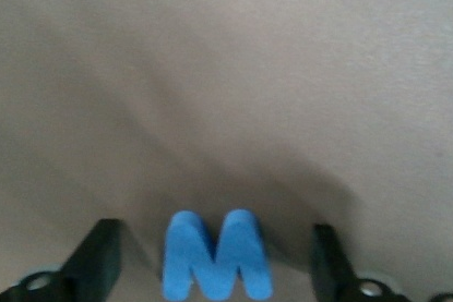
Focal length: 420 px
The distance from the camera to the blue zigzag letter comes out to 0.143 m.
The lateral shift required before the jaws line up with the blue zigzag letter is 0.007 m left.
